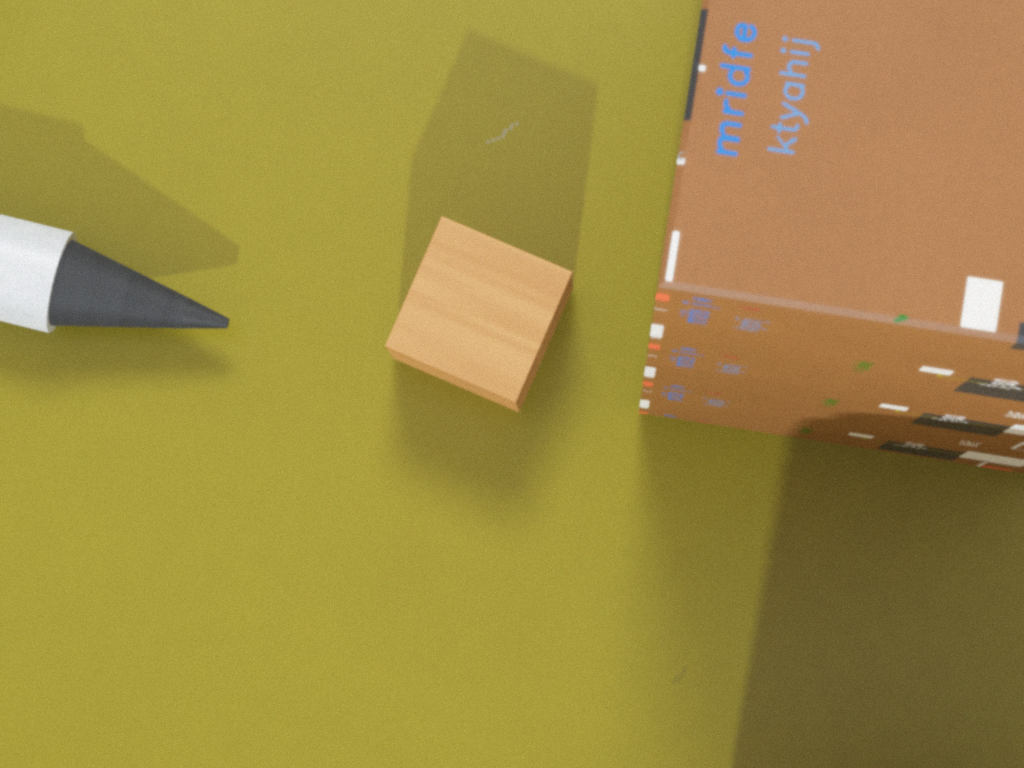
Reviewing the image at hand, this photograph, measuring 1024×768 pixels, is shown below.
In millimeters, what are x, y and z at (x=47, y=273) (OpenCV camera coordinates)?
(-78, -18, 568)

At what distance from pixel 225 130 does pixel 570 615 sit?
103mm

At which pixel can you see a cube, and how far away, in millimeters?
(480, 314), 560 millimeters

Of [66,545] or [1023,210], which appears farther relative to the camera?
[66,545]

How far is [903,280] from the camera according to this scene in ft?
1.255

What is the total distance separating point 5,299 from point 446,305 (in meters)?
0.075

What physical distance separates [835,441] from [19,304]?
0.139 meters

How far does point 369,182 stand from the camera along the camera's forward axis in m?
0.586

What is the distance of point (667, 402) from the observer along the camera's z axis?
0.548m

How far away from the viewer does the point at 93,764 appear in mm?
579

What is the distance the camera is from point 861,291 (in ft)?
1.255

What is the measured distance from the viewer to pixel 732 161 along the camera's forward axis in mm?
384

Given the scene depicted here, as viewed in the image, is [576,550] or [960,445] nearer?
[960,445]

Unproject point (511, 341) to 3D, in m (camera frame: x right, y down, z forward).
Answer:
(0.000, -0.007, 0.559)

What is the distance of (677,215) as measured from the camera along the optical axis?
1.259ft

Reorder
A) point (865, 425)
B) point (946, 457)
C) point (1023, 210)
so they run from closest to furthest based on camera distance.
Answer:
point (1023, 210) → point (865, 425) → point (946, 457)

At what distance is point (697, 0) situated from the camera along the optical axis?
23.11 inches

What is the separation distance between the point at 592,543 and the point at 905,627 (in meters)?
0.055
